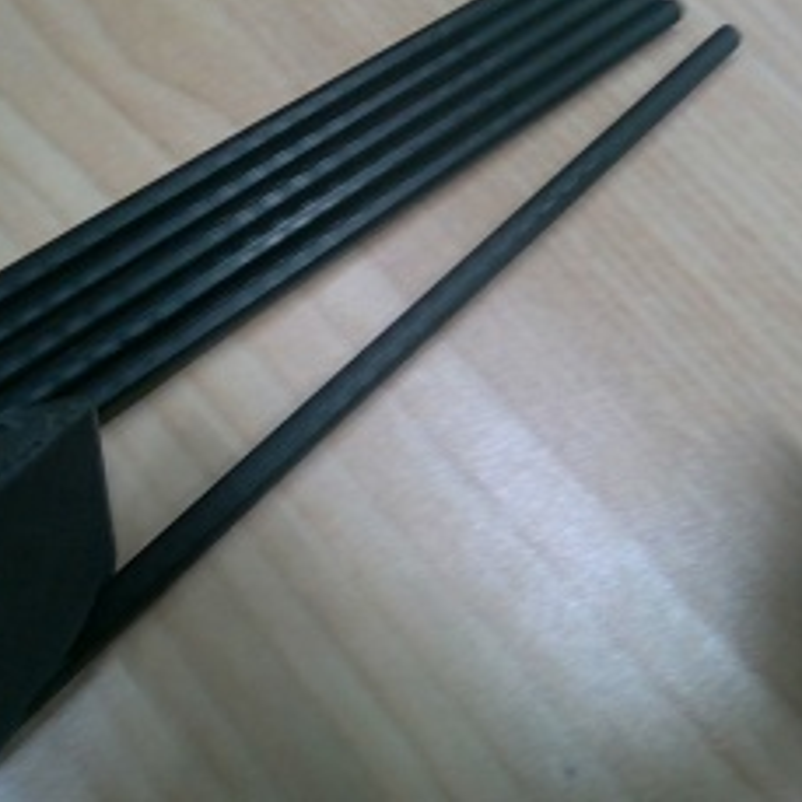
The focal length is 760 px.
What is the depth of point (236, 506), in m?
0.097
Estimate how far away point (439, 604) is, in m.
0.094
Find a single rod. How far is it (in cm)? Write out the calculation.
Pixel: (439, 313)
Opposite edges: (85, 633), (737, 38)
Apparent size = √((737 − 85)² + (633 − 38)²) = 883 px
Physical size ≈ 13.3 cm
Distance = focal length × physical size ÷ apparent size = 760 × 13.3 ÷ 883 = 11.4 cm
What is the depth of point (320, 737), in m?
0.088
